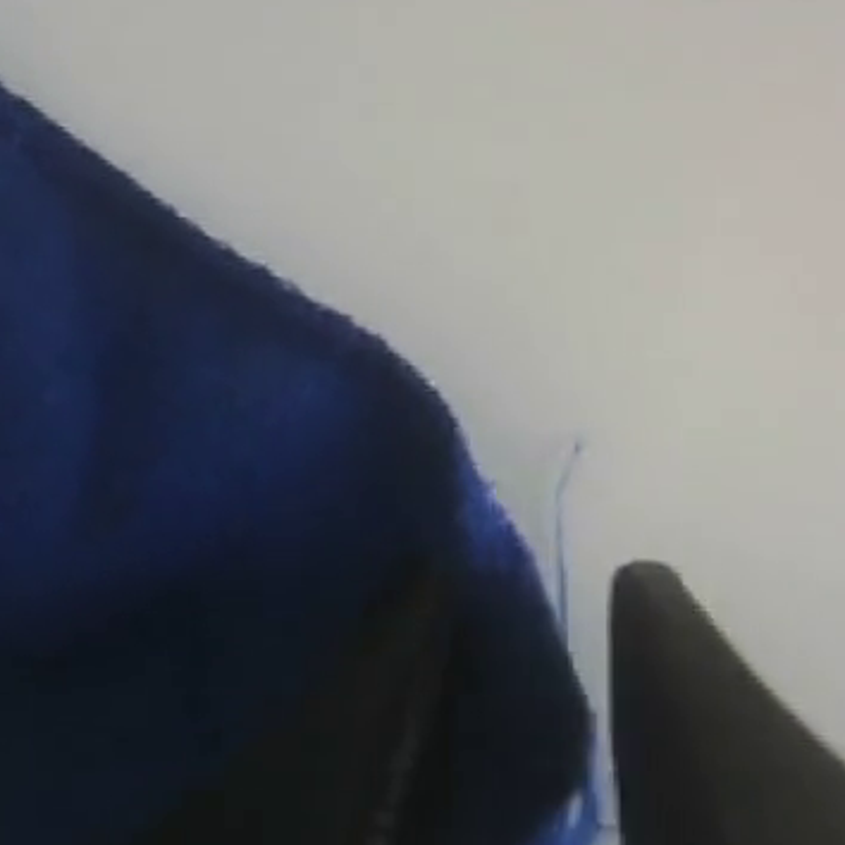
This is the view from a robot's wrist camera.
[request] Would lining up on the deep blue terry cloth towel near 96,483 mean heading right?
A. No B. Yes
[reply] A
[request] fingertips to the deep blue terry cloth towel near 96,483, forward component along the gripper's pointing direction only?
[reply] 14mm.
